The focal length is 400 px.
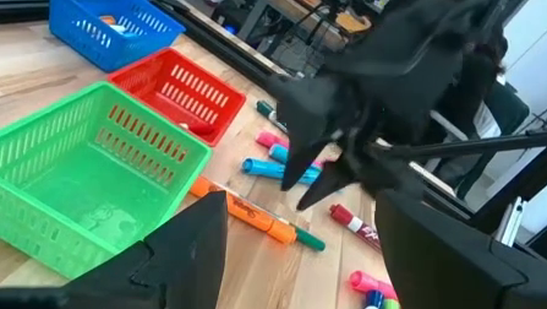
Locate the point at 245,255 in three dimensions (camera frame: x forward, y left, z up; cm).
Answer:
(35.7, 2.5, -9.0)

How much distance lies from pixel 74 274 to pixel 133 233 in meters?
0.067

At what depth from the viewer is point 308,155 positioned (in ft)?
1.303

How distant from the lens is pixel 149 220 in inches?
12.66

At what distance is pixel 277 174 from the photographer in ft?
1.589

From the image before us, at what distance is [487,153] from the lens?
0.666 metres

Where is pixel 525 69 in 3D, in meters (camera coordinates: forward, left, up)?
(3.634, -2.330, 0.787)

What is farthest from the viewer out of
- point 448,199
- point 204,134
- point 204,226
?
point 448,199

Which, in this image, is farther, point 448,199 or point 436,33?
point 448,199

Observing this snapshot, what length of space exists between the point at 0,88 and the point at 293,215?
312 millimetres

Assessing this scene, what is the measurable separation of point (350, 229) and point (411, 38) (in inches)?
11.03

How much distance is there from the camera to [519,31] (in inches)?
141.18

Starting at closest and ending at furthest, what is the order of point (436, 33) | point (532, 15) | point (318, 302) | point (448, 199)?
point (436, 33)
point (318, 302)
point (448, 199)
point (532, 15)

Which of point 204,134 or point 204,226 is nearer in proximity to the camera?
point 204,226

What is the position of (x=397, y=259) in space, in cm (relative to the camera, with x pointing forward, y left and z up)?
(9.4, -2.9, -2.5)

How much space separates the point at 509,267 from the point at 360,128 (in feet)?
0.932

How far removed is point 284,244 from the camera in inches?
15.77

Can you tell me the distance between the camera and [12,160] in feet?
0.830

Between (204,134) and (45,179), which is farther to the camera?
(204,134)

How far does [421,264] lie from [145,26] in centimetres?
56.5

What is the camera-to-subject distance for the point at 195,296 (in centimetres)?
7.5

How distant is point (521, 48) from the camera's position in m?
3.606

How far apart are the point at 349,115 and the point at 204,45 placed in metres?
0.461
